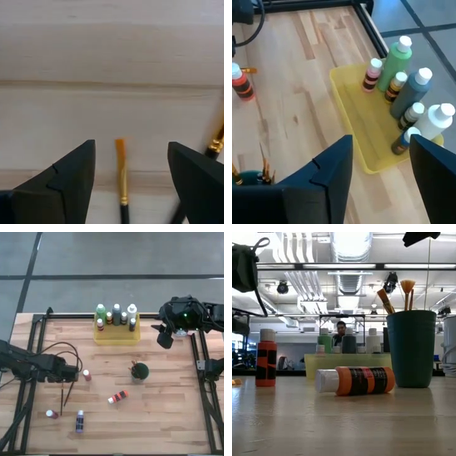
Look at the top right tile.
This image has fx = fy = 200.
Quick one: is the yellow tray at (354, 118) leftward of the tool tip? yes
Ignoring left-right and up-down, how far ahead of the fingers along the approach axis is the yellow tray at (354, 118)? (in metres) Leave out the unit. 0.36
